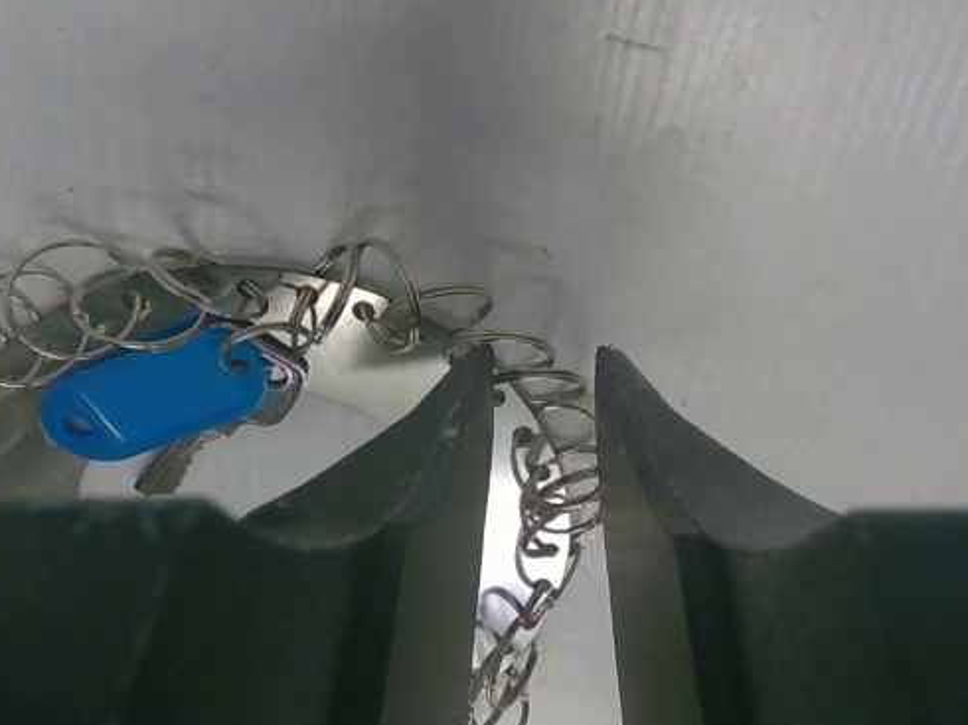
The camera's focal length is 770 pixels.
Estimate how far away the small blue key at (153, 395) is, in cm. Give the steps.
Physical span ≈ 4.8 cm
Edges: (46, 432), (263, 359)
Apparent span = sqrt((263 - 46)^2 + (432 - 359)^2) = 229 px
Depth = focal length * physical span / apparent span = 770 * 4.8 / 229 = 16.1 cm
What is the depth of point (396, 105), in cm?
14.3
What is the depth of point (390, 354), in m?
0.16
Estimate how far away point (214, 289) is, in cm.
15.3
